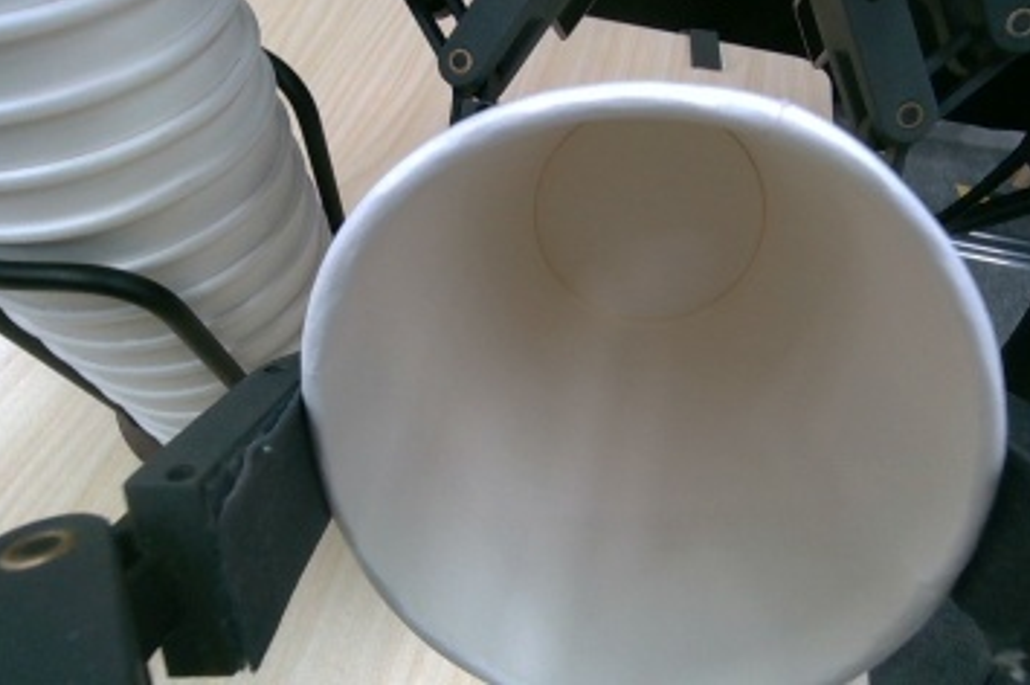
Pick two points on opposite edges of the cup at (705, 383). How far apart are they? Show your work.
Physical size ≈ 7.7 cm
Endpoints: (303, 383), (1002, 383)
Apparent size = 1002 - 303 = 699 px
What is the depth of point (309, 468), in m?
0.08
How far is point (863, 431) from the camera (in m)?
0.09
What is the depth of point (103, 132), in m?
0.12
